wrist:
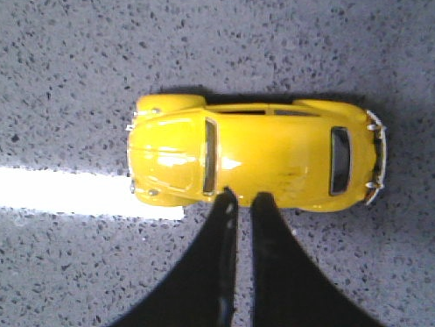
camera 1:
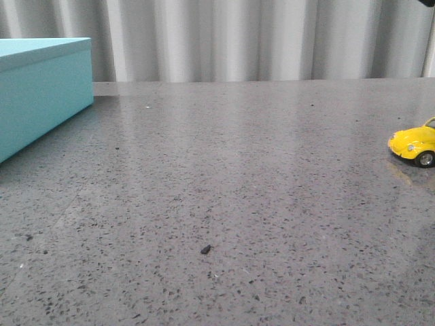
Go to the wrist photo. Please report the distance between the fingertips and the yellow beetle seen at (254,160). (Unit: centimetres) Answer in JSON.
{"estimate_cm": 4.5}
